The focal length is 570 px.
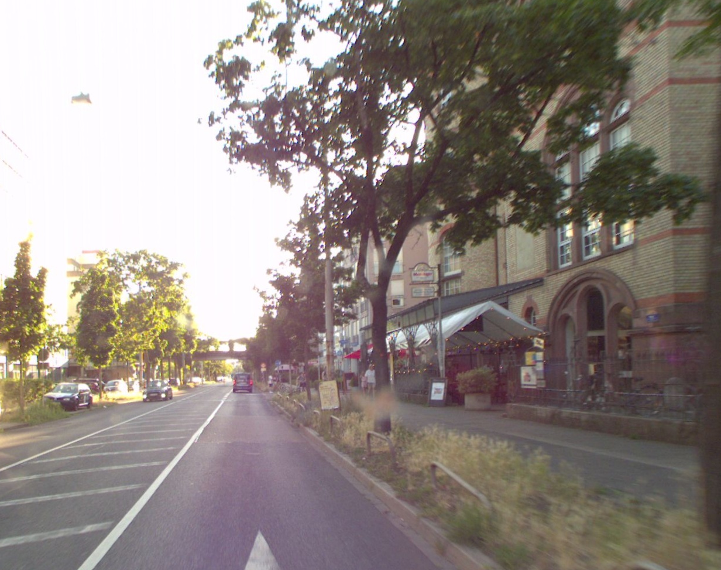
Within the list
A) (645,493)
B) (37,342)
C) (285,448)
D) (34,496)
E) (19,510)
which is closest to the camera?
(645,493)

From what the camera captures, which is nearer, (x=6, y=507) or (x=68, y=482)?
(x=6, y=507)

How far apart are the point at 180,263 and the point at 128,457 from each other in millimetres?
44235

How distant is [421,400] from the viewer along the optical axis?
72.1 feet

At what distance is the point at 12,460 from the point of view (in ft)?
31.2

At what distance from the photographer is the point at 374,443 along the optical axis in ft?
33.7

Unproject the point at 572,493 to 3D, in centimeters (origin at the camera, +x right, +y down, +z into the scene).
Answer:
(181, 184, 531)

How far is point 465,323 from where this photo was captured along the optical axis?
813 inches

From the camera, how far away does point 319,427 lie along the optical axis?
15.0 metres

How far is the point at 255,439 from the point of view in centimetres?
1360

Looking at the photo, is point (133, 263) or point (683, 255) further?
point (133, 263)

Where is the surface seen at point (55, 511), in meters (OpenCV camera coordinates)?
(-3.46, 2.50, 5.63)

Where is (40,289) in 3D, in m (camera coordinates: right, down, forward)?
(-13.47, 0.04, 21.96)

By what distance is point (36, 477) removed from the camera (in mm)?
7542

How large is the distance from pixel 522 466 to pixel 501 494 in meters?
1.27

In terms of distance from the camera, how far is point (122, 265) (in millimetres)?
49746

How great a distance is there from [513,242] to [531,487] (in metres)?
18.9

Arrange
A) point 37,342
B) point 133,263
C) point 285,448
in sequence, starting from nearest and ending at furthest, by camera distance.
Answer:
1. point 285,448
2. point 37,342
3. point 133,263

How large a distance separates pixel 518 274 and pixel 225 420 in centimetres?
1254

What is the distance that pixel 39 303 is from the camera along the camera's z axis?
21.5 meters

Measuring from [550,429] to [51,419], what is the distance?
18.9m

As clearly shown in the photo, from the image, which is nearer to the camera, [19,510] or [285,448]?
[19,510]

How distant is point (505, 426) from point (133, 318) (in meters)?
39.0
